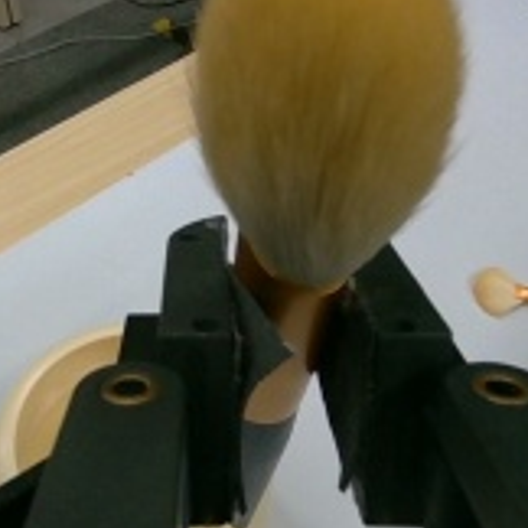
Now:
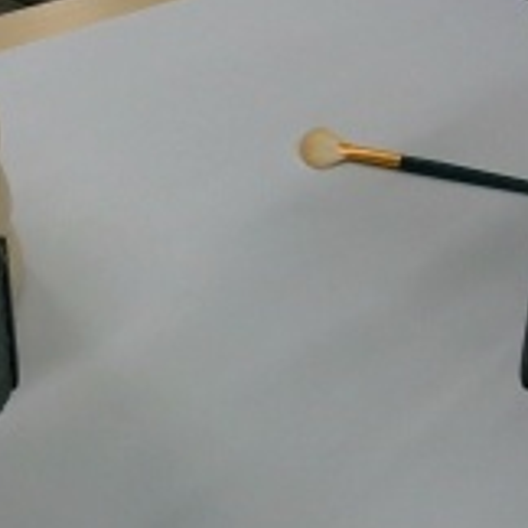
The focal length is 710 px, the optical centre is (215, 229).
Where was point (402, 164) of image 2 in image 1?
out of view
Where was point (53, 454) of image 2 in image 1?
out of view
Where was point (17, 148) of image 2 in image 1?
hidden
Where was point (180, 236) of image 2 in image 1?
hidden
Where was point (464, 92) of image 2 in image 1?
out of view
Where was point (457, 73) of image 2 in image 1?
out of view
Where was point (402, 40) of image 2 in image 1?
out of view
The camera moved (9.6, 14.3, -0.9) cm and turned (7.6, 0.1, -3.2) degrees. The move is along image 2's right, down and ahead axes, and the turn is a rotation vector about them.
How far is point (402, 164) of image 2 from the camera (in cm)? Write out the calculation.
Match in image 1: out of view, so can't triangulate
Estimated depth ≈ 39.3 cm
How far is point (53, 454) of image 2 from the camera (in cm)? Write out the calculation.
Match in image 1: out of view, so can't triangulate
Estimated depth ≈ 25.5 cm
